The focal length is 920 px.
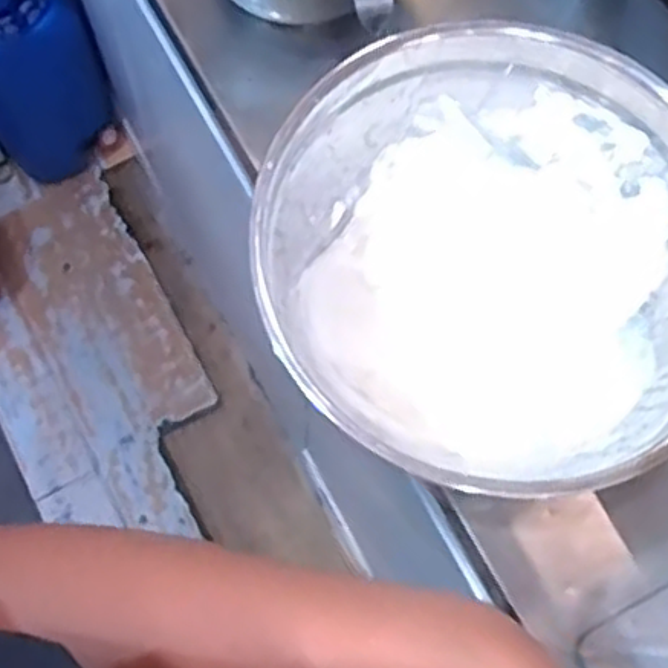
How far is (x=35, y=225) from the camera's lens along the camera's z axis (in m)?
1.40

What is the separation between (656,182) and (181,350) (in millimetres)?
950

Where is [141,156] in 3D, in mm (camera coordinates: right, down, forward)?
(-310, -286, 1453)

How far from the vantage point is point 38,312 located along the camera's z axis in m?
1.38

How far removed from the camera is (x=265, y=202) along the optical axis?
0.48 metres

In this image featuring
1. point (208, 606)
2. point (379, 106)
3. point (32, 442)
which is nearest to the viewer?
point (208, 606)

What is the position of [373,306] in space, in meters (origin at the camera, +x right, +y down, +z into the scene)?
(0.024, -0.017, 0.571)

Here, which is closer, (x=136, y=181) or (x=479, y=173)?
(x=479, y=173)

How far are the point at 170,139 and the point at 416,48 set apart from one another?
0.97 metres

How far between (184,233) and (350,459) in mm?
434

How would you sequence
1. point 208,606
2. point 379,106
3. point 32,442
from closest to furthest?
point 208,606
point 379,106
point 32,442

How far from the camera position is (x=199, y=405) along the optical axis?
4.427 feet

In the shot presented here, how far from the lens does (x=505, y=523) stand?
0.58m

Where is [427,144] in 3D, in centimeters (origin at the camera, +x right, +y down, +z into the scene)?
(5.9, -12.0, 57.9)

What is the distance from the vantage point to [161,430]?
1.34 meters

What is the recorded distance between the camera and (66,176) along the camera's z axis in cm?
145.3

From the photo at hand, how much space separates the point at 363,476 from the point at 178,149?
57.2 cm

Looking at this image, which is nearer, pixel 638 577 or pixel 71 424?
pixel 638 577

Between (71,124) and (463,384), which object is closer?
(463,384)

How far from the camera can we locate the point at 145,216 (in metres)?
1.42

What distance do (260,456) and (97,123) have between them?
0.58 meters

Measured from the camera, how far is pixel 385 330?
57.1 cm

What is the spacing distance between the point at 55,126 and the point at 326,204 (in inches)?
37.69
